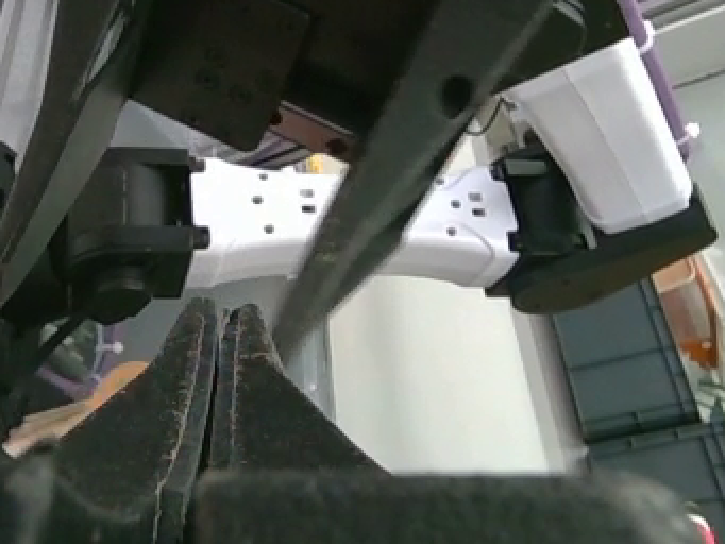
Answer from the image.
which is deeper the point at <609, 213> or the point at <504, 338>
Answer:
point at <504, 338>
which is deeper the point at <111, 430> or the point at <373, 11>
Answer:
point at <373, 11>
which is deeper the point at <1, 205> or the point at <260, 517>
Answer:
point at <1, 205>
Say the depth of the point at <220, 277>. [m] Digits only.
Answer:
0.459
